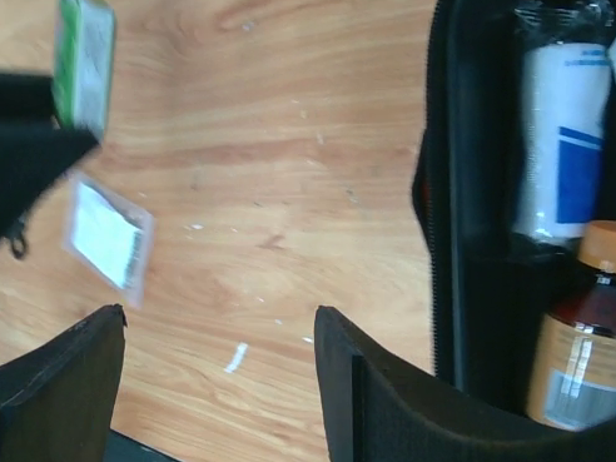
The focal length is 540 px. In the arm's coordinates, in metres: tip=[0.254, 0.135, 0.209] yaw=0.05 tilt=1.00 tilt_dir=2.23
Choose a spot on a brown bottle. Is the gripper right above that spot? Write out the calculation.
Brown bottle: pixel (600, 348)
Going straight down, the gripper lands at: (464, 253)
Offset right in the image ≈ 0.072 m
Offset up in the image ≈ -0.028 m
Image right, in the arm's axes = (cos(yaw), sin(yaw)) = (cos(0.05), sin(0.05)) = (0.999, 0.050)
Image up, in the arm's axes = (-sin(yaw), cos(yaw)) = (-0.050, 0.999)
Move = offset right · image right + offset up · image up = 0.072 · (0.999, 0.050) + (-0.028) · (-0.050, 0.999) = (0.073, -0.024) m
Target = tip + move = (0.254, 0.135) + (0.073, -0.024) = (0.327, 0.111) m
Length of the move = √(0.073² + (-0.024)²) = 0.077 m
Lined up (within 0.02 m)? 0.077 ≥ 0.02, so no
